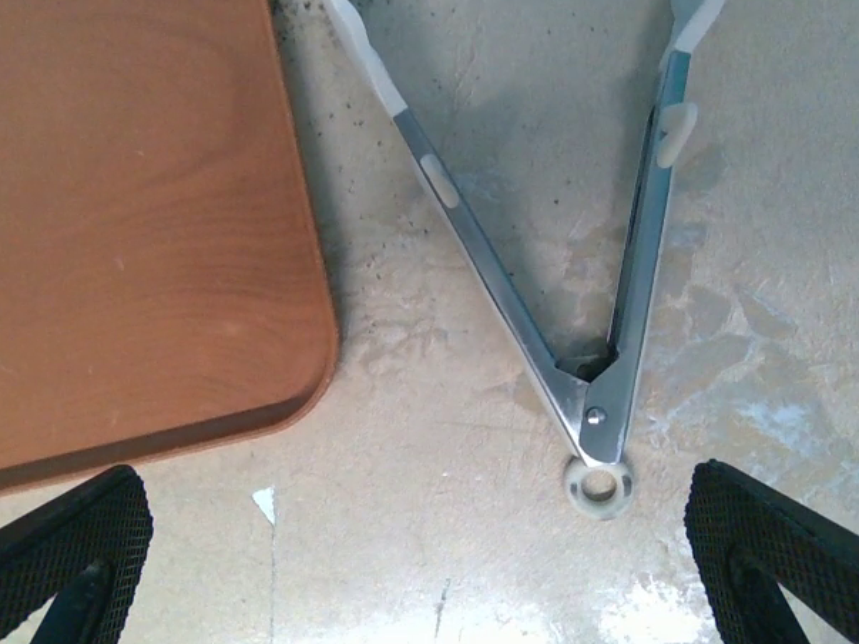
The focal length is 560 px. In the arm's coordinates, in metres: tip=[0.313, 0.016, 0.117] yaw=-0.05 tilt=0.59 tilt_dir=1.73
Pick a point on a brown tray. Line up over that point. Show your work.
Brown tray: pixel (140, 288)
Where the gripper would land: (459, 418)
Gap right in the image ≈ -0.127 m
Gap up in the image ≈ 0.051 m
Image right, in the arm's axes = (cos(yaw), sin(yaw)) = (cos(-0.05), sin(-0.05)) = (0.999, -0.050)
Image up, in the arm's axes = (-sin(yaw), cos(yaw)) = (0.050, 0.999)
Move = gap right × image right + gap up × image up = -0.127 × (0.999, -0.050) + 0.051 × (0.050, 0.999) = (-0.124, 0.057) m
New position = tip + move = (0.313, 0.016) + (-0.124, 0.057) = (0.189, 0.073) m
Distance to move = √((-0.124)² + 0.057²) = 0.136 m
Lined up before the move (within 0.02 m)? 0.136 ≥ 0.02, so no
